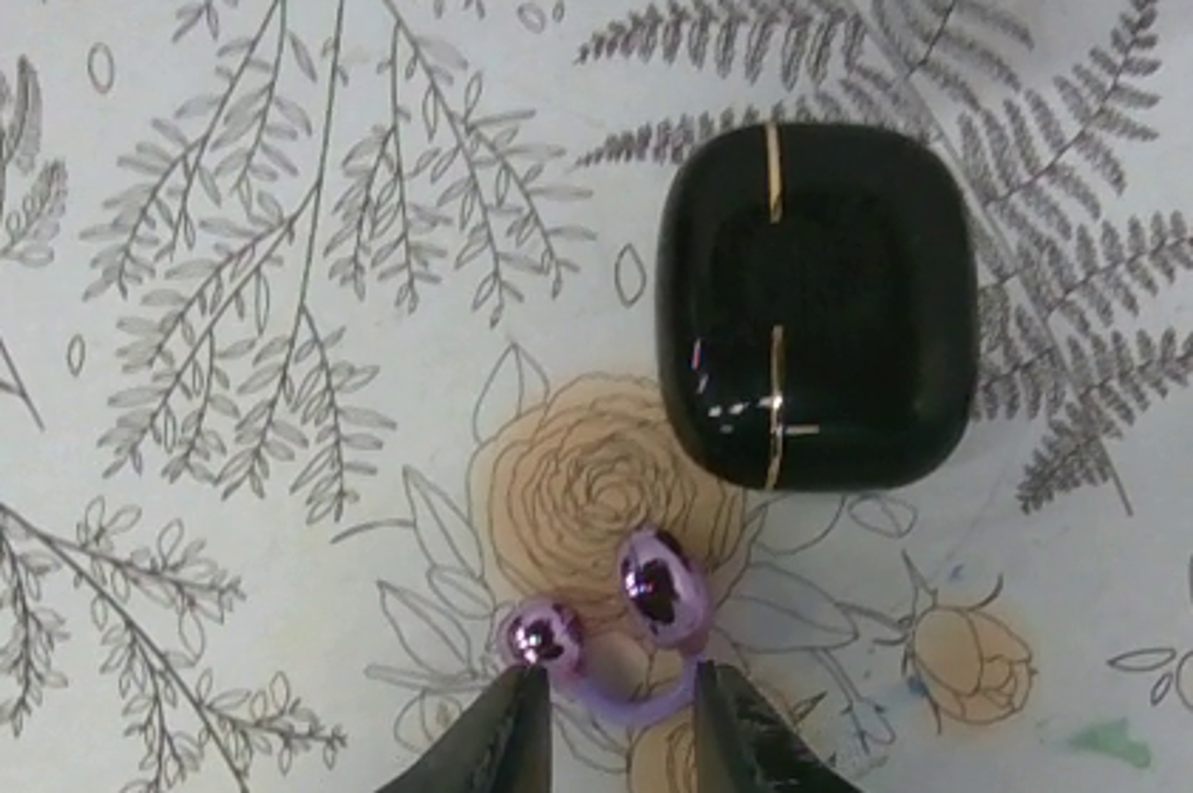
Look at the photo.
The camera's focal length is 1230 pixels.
Query: Could a parallel gripper set to 8 cm close around the glossy black rounded charging case? Format: JSON
Result: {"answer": true}
Query: distance from camera to the glossy black rounded charging case in cm? Format: JSON
Result: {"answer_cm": 16.5}
